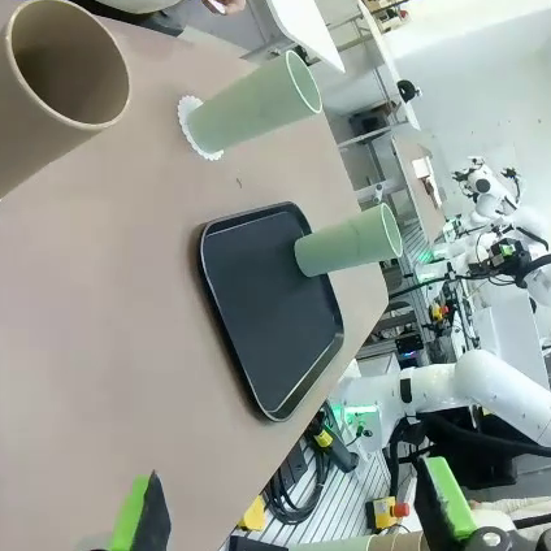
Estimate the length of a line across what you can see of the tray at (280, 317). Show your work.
Physical size ~ 25.8 cm
Edges: (241, 215), (307, 391)
Size in pixels = sqrt((307 - 241)**2 + (391 - 215)**2) = 188 px
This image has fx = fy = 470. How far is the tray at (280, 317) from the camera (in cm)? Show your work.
Distance = focal length * physical size / size in pixels = 470 * 25.8 / 188 = 64.5 cm
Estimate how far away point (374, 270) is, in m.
1.15
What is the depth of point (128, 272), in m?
0.42
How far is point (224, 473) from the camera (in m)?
0.47
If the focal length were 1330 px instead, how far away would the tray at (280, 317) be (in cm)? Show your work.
Distance = focal length * physical size / size in pixels = 1330 * 25.8 / 188 = 182.5 cm
